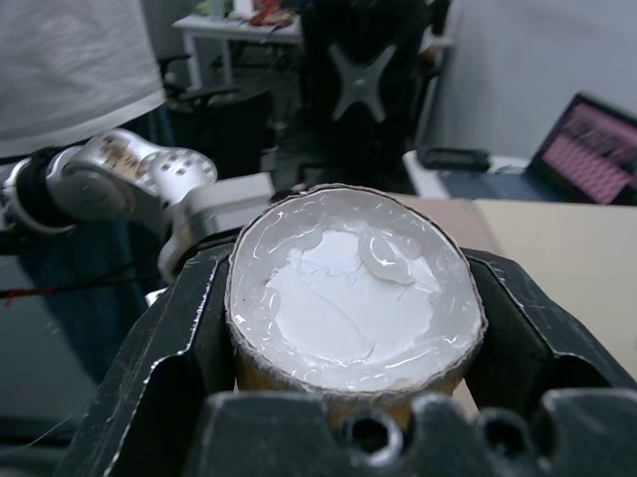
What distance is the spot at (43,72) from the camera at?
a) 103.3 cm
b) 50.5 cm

b)

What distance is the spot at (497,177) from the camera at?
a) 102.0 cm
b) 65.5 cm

a)

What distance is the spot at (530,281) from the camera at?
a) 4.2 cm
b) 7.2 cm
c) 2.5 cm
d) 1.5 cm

b)

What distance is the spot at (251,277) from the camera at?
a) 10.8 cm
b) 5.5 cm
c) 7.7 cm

c)

